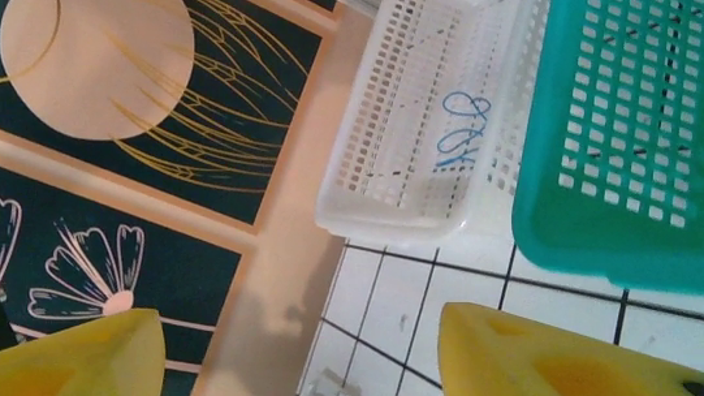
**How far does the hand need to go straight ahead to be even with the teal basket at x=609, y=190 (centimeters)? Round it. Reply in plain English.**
The fingertips would draw level with the teal basket at x=609, y=190 after a forward move of 17 cm.

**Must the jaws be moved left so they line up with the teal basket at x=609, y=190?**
No.

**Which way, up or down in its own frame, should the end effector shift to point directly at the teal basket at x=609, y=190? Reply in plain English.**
In the gripper's frame, the vertical direction toward the teal basket at x=609, y=190 is down.

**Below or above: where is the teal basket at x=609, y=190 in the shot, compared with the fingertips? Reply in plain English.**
In the shot, the teal basket at x=609, y=190 is above the fingertips.

